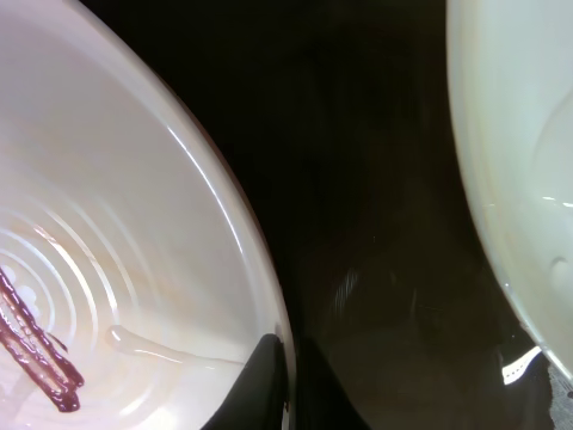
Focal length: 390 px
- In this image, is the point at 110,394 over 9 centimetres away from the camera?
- yes
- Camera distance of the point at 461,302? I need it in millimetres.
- 89 millimetres
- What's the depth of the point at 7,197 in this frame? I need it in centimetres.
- 10.2 centimetres
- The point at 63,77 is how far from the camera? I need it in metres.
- 0.084 metres
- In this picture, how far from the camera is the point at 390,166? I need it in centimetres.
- 8.1 centimetres
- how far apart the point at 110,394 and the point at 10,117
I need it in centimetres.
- 8.6 centimetres
